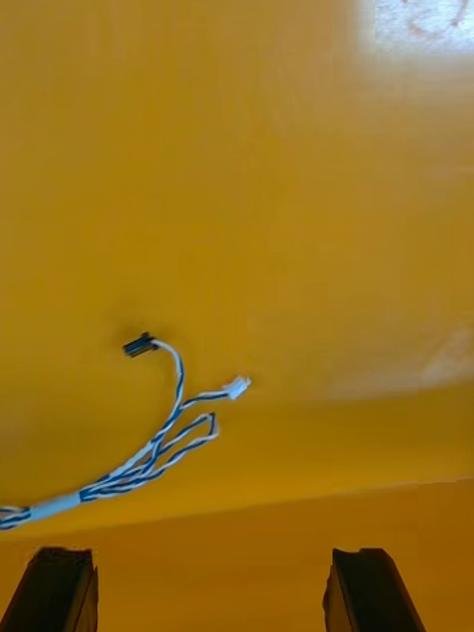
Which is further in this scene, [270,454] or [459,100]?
[270,454]

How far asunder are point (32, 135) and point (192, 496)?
14.9cm

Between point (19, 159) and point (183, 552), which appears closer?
point (19, 159)

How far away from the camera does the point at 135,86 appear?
15.7 centimetres

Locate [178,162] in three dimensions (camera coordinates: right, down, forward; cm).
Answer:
(-1.9, -4.9, 16.7)

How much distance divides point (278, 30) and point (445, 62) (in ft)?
0.181

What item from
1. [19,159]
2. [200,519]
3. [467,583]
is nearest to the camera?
[19,159]

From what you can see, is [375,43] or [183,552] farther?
[183,552]

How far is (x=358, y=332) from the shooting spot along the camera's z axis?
20.0cm

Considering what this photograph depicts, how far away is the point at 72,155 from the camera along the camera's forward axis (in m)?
0.162

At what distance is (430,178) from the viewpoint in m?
0.182

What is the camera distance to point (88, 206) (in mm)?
168

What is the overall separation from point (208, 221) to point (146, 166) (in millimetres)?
27

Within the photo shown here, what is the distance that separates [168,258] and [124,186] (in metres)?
0.028

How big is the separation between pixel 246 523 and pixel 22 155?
0.162m

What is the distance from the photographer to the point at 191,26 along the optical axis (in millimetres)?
154

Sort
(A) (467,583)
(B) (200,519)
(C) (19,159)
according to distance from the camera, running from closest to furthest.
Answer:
(C) (19,159), (A) (467,583), (B) (200,519)

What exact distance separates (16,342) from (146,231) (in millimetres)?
60

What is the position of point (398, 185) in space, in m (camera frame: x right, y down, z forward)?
(0.055, -0.045, 0.181)

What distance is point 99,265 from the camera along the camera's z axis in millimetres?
176

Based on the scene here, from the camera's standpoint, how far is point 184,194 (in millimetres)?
171

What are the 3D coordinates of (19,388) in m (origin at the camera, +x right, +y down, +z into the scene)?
(-0.079, 0.026, 0.187)

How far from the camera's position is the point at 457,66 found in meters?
0.170
